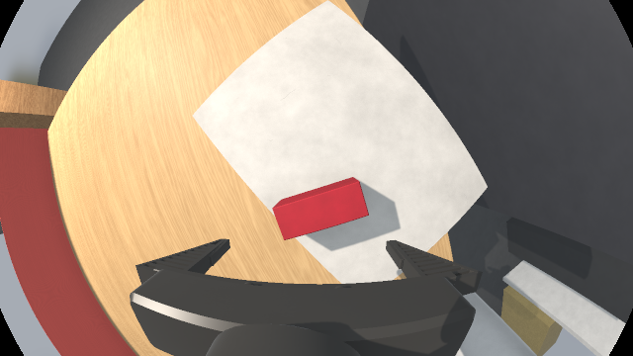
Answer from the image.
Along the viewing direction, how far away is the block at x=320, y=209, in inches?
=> 9.7 inches
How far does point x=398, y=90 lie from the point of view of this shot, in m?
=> 0.285 metres
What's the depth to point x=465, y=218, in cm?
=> 110.7 centimetres
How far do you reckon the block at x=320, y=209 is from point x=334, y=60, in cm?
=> 21.6 centimetres
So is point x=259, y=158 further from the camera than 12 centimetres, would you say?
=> yes
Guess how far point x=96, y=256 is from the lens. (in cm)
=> 34.9 centimetres
